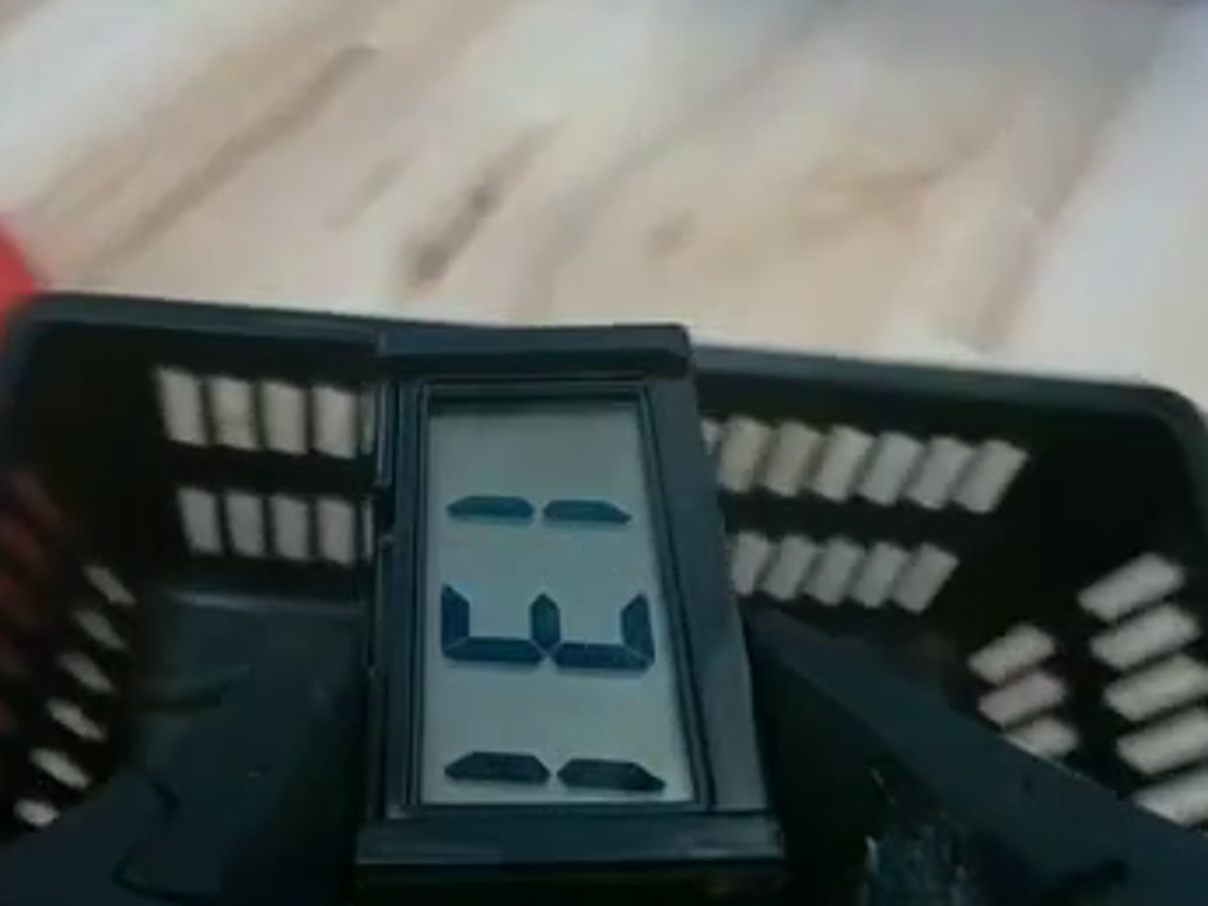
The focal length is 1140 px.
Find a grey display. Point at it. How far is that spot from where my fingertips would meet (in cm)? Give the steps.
Where the fingertips would meet: pixel (557, 663), depth ≈ 11.0 cm
Grey display: pixel (551, 652), depth ≈ 9.8 cm
Ahead = object depth − fingertip depth = 9.8 − 11.0 = -1.2 cm
Right of the fingertips ≈ -0.2 cm
Down from the fingertips ≈ -0.3 cm
Straight-line distance = √(ahead² + right² + down²) = √((-1.2)² + (-0.2)² + (-0.3)²) = 1.3 cm
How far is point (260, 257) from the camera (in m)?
0.221
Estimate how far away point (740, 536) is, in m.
0.166
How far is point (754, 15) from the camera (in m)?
0.269
